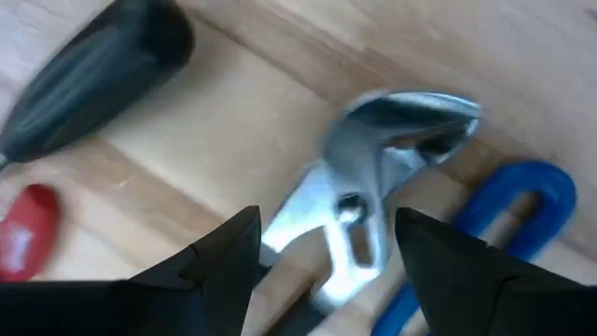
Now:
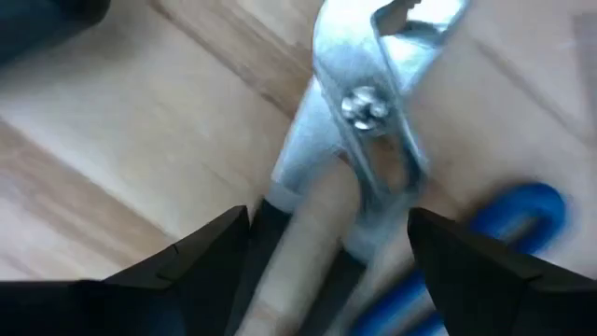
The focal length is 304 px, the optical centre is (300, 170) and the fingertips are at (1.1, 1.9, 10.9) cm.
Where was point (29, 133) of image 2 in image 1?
[142, 162]
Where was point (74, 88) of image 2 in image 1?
[171, 120]
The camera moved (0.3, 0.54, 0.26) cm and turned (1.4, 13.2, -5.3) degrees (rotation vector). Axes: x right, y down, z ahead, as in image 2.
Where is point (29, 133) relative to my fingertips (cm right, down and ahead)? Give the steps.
Match in image 1: (142, 162)
Lens distortion: small
Without the rotation = (142, 162) rotated by (-1.4, -13.2, 5.3) degrees = (41, 148)
Shift in y = 148 - 133 = 15 px
Pixels from centre = 148 - 170 = -22 px
Depth = (focal length * move down - pixels from centre * move ahead) / shift = (304 * 0.54 - (-22) * 0.26) / 15 = (164.16 - (-5.72)) / 15 = 169.88 / 15 = 11.3 cm
Right of the camera = (x - centre x) * depth / focal length = (29 - 300) * 11.3 / 304 = -10.1 cm
Down from the camera = (y - centre y) * depth / focal length = (133 - 170) * 11.3 / 304 = -1.4 cm
Offset = (right, down, depth) - fingertips = (-10.1, -1.4, 11.3) - (1.1, 1.9, 10.9) = (-11.2, -3.3, 0.4) cm
Is that point where the fingertips would close? no
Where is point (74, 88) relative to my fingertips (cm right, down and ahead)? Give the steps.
Match in image 1: (171, 120)
Lens distortion: small
Without the rotation = (171, 120) rotated by (-1.4, -13.2, 5.3) degrees = (84, 105)
Shift in y = 105 - 88 = 17 px
Pixels from centre = 105 - 170 = -65 px
Depth = (focal length * move down - pixels from centre * move ahead) / shift = (304 * 0.54 - (-65) * 0.26) / 17 = (164.16 - (-16.9)) / 17 = 181.06 / 17 = 10.7 cm
Right of the camera = (x - centre x) * depth / focal length = (74 - 300) * 10.7 / 304 = -8.0 cm
Down from the camera = (y - centre y) * depth / focal length = (88 - 170) * 10.7 / 304 = -2.9 cm
Offset = (right, down, depth) - fingertips = (-8.0, -2.9, 10.7) - (1.1, 1.9, 10.9) = (-9.1, -4.8, -0.2) cm
Is that point where the fingertips would close? no
